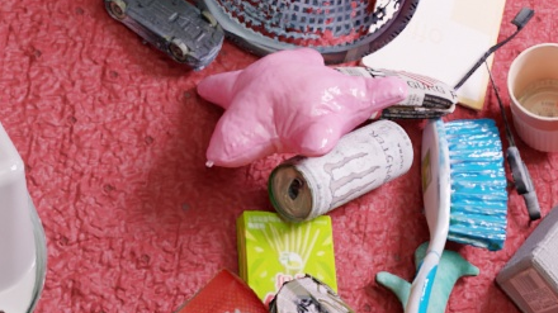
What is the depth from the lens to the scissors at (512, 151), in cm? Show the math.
Edges: (490, 75), (540, 219)
Real span across the view ≈ 15.6 cm
Span in the image = √((540 - 490)² + (219 - 75)²) = 152 px
Focal length ≈ 1160 px
Distance = focal length × real span / span in the image = 1160 × 15.6 / 152 = 119.1 cm
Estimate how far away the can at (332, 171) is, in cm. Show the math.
Edges: (270, 203), (410, 138)
Real span across the view ≈ 14.1 cm
Span in the image = √((410 - 270)² + (203 - 138)²) = 154 px
Distance = focal length × real span / span in the image = 1160 × 14.1 / 154 = 106.2 cm
